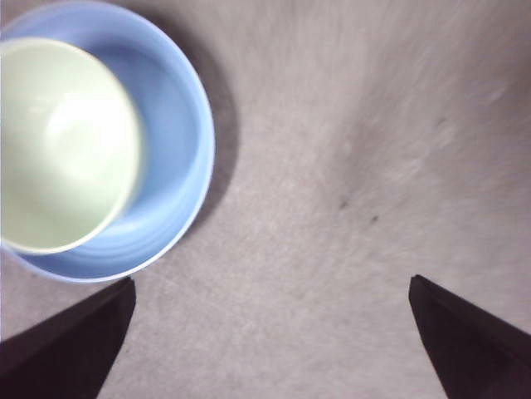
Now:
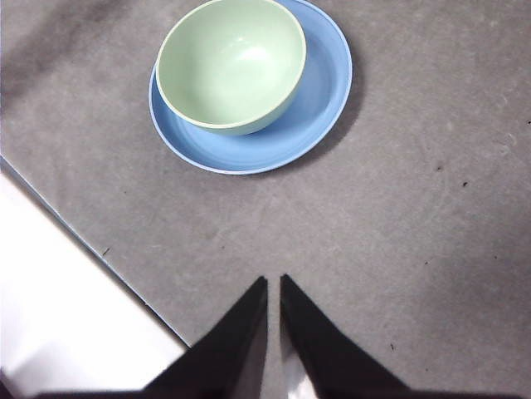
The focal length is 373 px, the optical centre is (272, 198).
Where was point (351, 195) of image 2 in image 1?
[252, 260]
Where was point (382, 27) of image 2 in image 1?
[239, 13]
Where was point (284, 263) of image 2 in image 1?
[198, 355]
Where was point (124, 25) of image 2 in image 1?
out of view
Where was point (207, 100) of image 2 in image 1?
[43, 178]
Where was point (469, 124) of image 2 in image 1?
[370, 138]
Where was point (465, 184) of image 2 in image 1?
[375, 219]
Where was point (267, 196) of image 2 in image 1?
[159, 280]
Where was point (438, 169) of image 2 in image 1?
[342, 206]
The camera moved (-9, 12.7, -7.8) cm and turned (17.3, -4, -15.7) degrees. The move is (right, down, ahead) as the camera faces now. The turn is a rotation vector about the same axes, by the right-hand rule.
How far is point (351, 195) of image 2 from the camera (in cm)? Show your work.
In image 1: (252, 260)
Lens distortion: small
Without the rotation = (252, 260) rotated by (-17.3, 4, 15.7) degrees = (243, 379)
Disparity in y = 379 - 195 = 184 px
Pixels from centre = 379 - 198 = 181 px
Depth = (focal length * move down - pixels from centre * move ahead) / disparity = (373 * 12.7 - 181 * (-7.8)) / 184 = (4737.1 - (-1411.8)) / 184 = 6148.9 / 184 = 33.4 cm
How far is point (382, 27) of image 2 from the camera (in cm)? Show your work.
In image 1: (239, 13)
Lens distortion: small
Without the rotation = (239, 13) rotated by (-17.3, 4, 15.7) degrees = (299, 139)
Disparity in y = 139 - 27 = 112 px
Pixels from centre = 139 - 198 = -59 px
Depth = (focal length * move down - pixels from centre * move ahead) / disparity = (373 * 12.7 - (-59) * (-7.8)) / 112 = (4737.1 - 460.2) / 112 = 4276.9 / 112 = 38.2 cm
